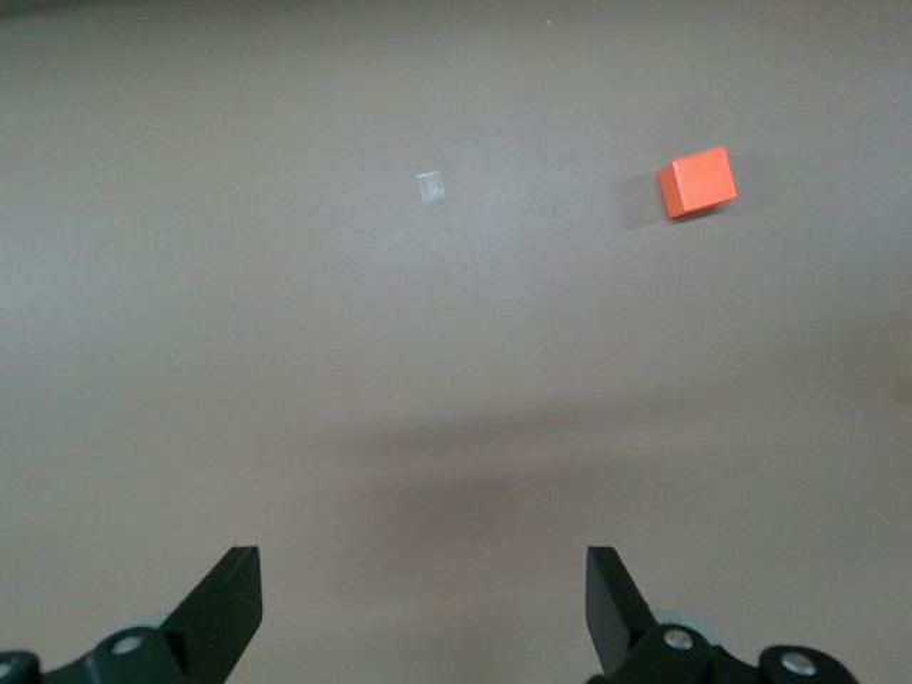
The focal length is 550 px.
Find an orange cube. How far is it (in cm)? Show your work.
Position in the image: (698, 181)
Edges: (689, 156), (704, 208)
Apparent span = sqrt((704 - 689)**2 + (208 - 156)**2) = 54 px
Actual span ~ 5.0 cm
Distance = focal length * actual span / apparent span = 550 * 5.0 / 54 = 50.9 cm
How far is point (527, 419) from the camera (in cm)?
58.1
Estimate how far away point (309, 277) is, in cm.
58.1
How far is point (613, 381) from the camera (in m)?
0.572
